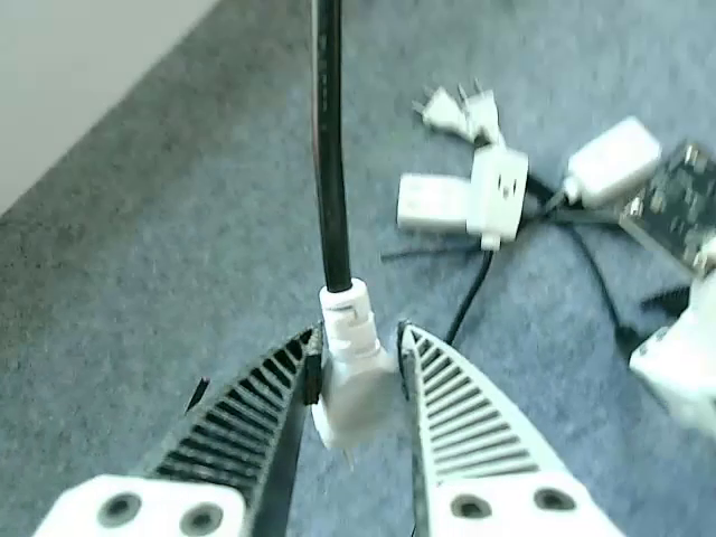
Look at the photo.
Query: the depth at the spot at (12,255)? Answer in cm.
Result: Its depth is about 40.4cm.
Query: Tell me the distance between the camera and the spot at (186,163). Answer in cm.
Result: Its depth is about 39.6cm.
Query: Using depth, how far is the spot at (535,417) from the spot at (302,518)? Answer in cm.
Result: Straight line: 15.2cm.
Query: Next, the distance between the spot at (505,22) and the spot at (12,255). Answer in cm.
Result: I'd say 42.0cm.
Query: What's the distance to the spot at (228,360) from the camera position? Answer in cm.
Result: The camera is 34.7cm from the spot at (228,360).
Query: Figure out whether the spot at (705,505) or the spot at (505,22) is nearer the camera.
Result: The spot at (705,505) is closer.
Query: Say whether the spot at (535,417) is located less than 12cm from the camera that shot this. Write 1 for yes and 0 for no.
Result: 0
